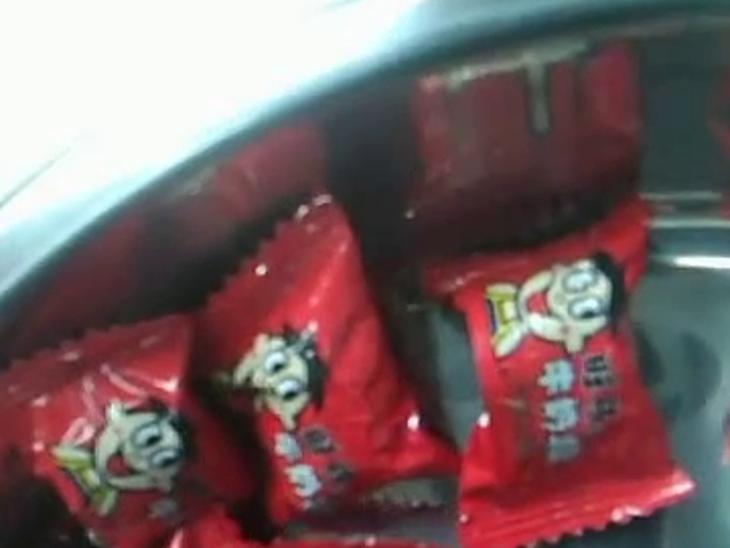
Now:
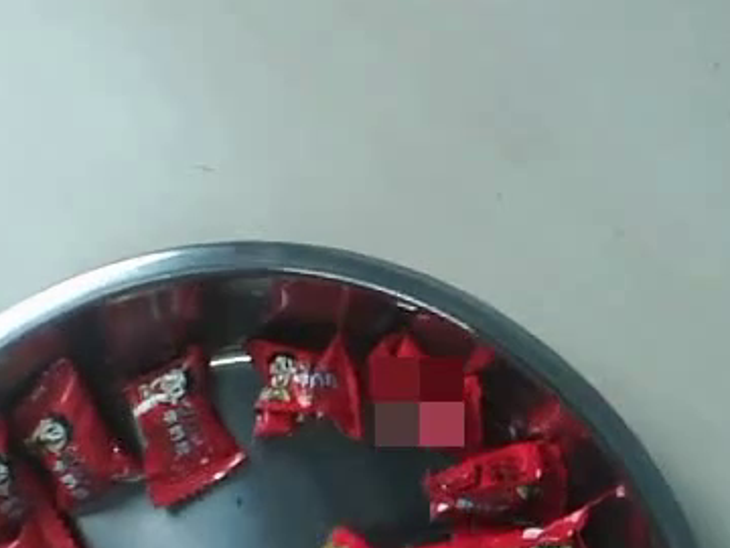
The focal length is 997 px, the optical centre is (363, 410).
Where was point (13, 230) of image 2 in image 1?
out of view
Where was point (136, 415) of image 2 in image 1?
[480, 357]
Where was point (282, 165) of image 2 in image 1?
out of view
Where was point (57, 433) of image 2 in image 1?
[292, 375]
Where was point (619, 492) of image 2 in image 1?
out of view
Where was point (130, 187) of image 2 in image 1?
out of view
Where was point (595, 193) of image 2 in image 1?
out of view
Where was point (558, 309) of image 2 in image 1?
out of view
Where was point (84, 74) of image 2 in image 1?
out of view
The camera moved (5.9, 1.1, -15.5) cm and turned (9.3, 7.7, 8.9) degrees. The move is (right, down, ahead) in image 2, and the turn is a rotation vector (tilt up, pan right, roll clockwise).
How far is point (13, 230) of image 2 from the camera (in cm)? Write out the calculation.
Same point in image 1: out of view, so can't triangulate
Depth by eye: about 30.1 cm
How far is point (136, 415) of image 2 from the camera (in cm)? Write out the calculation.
Same point in image 1: (480, 357)
Lens distortion: small
Without the rotation = (480, 357) rotated by (-9.3, -7.7, -8.9) degrees = (349, 512)
Parallax in x = 349 - 136 = 213 px
Pixels from centre = 349 - 363 = -14 px
Depth = (focal length * move right - pixels from centre * move ahead) / parallax = (997 * 5.9 - (-14) * (-15.5)) / 213 = (5882.3 - 217) / 213 = 5665.3 / 213 = 26.6 cm
